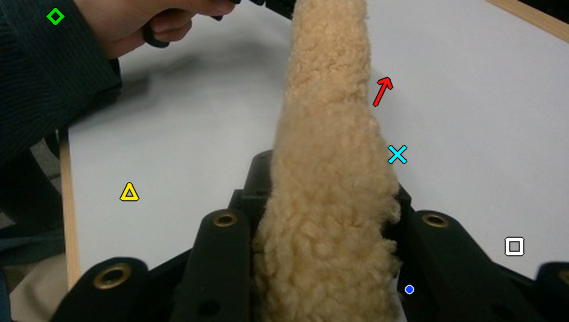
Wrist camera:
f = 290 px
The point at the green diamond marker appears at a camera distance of 197 mm.
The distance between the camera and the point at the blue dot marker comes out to 71 mm.
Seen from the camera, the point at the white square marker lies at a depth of 189 mm.
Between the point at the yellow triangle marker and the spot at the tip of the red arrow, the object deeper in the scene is the spot at the tip of the red arrow.
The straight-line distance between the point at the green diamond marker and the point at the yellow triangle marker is 129 mm.
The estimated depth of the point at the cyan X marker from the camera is 234 mm.
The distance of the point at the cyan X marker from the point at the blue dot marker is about 177 mm.
